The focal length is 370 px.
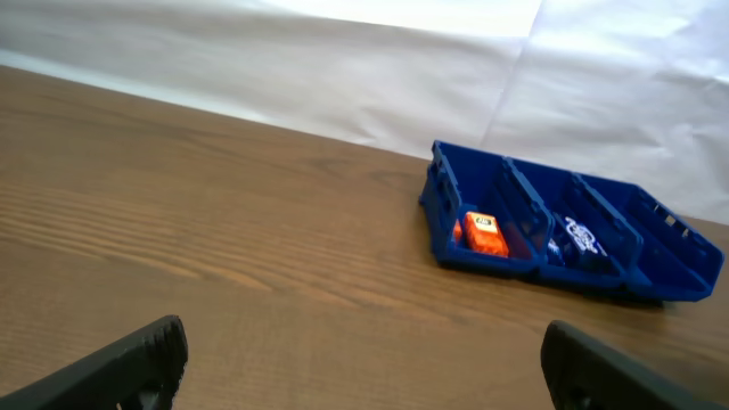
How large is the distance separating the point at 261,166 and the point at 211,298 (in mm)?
232

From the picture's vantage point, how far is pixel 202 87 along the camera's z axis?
1.911ft

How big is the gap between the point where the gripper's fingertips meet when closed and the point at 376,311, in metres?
0.236

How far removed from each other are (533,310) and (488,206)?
0.517ft

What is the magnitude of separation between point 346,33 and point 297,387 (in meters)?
0.461

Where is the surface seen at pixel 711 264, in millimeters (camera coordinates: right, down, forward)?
(376, 62, 388)

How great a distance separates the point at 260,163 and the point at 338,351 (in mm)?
296

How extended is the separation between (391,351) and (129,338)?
242 millimetres

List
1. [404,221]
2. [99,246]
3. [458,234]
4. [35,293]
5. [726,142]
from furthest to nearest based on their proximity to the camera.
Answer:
[726,142], [404,221], [458,234], [99,246], [35,293]

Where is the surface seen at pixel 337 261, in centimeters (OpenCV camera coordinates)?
(-1.9, 5.5, 36.8)

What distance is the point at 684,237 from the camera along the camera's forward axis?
1.369ft

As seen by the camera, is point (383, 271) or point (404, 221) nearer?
point (383, 271)

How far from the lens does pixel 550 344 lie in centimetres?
8.9

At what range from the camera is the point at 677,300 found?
0.400 metres

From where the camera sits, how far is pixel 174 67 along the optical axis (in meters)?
0.569

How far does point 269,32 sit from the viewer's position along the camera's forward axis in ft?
1.749

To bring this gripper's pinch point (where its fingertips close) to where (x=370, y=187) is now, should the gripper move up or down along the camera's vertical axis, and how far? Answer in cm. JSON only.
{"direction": "up", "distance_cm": 6.1}

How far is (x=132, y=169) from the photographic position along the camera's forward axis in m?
0.422

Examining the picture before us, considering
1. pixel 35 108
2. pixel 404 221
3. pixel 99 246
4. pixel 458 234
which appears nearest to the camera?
pixel 99 246

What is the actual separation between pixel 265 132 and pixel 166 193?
217 mm

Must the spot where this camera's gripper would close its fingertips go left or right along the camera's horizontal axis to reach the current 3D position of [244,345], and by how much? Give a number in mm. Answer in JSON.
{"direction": "left", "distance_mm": 82}

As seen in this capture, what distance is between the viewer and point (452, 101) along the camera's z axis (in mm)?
563

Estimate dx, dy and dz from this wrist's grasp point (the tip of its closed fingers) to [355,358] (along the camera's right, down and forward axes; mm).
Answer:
(-1, 80, 185)

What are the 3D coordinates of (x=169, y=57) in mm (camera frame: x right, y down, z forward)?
(-287, -228, 562)

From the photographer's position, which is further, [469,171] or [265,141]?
[265,141]

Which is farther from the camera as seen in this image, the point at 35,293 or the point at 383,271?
the point at 383,271

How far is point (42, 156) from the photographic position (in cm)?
40.6
